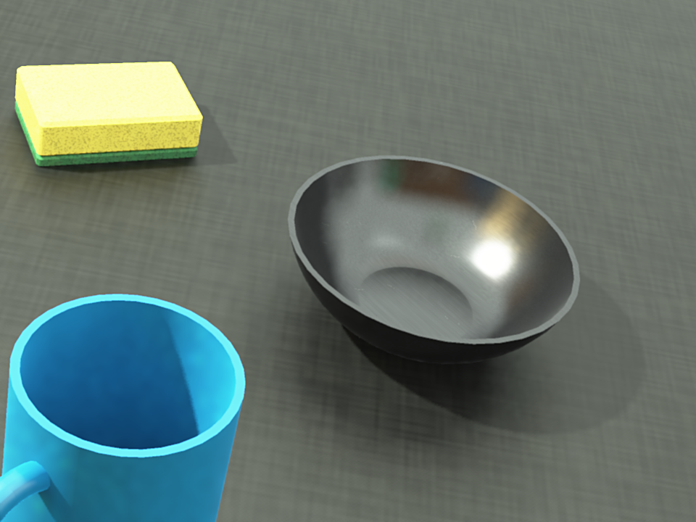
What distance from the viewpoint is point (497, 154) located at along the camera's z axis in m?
0.807

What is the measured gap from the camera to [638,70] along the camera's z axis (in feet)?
3.054

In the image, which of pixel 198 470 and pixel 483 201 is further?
pixel 483 201

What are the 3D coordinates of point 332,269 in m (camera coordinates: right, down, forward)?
(-0.008, 0.004, 0.671)

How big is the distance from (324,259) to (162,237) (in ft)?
0.273

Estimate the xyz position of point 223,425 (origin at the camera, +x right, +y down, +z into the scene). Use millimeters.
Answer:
(-39, 52, 426)

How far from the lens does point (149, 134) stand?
71.6cm

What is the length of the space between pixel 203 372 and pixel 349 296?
0.662 feet

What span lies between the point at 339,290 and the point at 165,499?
253 mm

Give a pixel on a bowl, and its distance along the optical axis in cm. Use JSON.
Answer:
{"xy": [431, 258], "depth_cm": 70.2}

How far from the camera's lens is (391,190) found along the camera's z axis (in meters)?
0.702

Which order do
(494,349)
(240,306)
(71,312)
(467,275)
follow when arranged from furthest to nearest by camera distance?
(467,275) → (240,306) → (494,349) → (71,312)

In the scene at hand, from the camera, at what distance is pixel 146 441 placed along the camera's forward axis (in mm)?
505

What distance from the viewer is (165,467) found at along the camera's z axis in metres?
0.416

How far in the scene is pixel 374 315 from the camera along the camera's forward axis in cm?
59.5

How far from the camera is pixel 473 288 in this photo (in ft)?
2.266

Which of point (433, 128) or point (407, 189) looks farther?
point (433, 128)

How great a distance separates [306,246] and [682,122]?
34.3 cm
